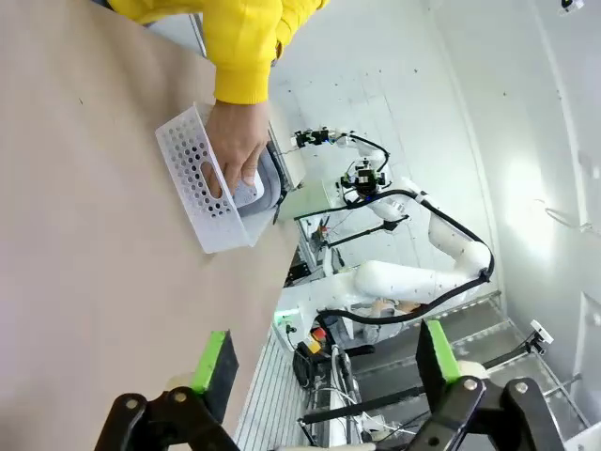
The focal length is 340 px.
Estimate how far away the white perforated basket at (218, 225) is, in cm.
46.8
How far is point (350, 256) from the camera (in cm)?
388.7
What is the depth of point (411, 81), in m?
3.166
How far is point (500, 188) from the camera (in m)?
3.041
